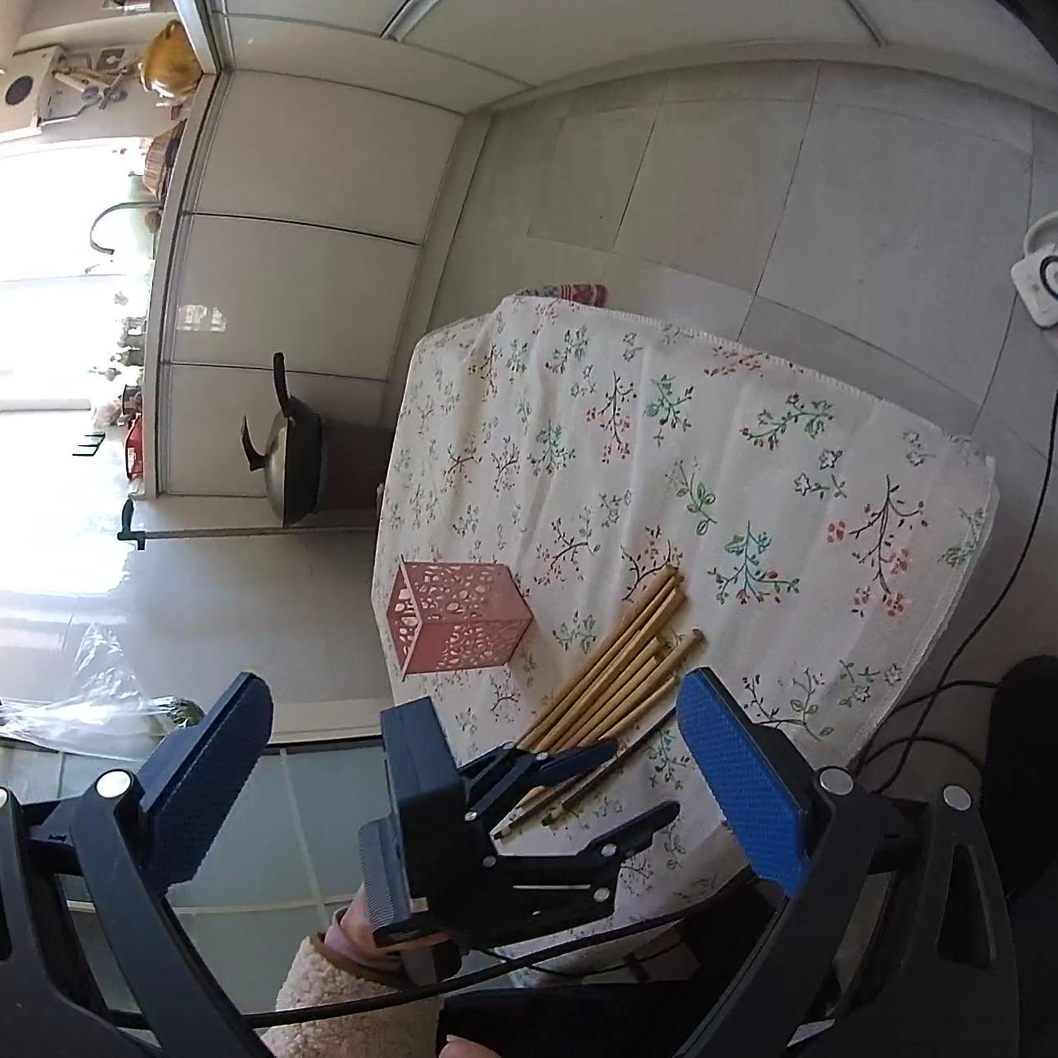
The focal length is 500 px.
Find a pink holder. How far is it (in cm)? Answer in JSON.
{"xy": [456, 615], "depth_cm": 39.1}
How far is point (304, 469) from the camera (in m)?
1.125
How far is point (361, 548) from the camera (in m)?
1.379
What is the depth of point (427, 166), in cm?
105.0
